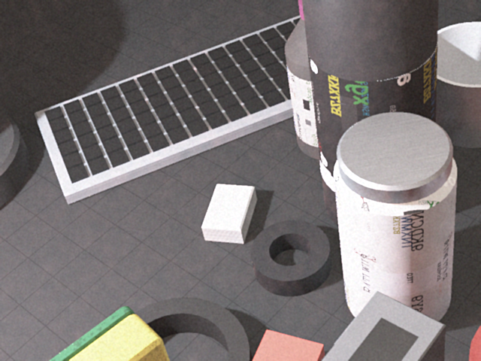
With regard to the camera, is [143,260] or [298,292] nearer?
[298,292]

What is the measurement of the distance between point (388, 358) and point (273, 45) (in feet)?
1.623

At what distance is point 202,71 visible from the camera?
79.3 cm

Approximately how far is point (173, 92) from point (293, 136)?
12.8cm

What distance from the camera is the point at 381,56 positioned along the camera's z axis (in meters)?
0.511

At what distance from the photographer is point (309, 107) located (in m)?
0.667

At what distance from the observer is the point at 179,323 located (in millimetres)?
590

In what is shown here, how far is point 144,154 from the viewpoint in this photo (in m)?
0.722

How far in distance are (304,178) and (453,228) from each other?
19.3 centimetres

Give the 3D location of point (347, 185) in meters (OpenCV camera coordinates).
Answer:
(0.064, 0.003, 0.489)

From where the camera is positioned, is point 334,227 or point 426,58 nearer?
point 426,58

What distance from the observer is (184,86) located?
2.577 feet

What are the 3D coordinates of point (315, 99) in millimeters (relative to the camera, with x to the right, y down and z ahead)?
(53, -57, 576)

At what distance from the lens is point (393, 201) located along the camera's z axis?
0.474 metres

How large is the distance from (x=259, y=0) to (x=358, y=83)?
39.9cm

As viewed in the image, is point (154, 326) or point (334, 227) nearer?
point (154, 326)

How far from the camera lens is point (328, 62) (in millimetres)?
531
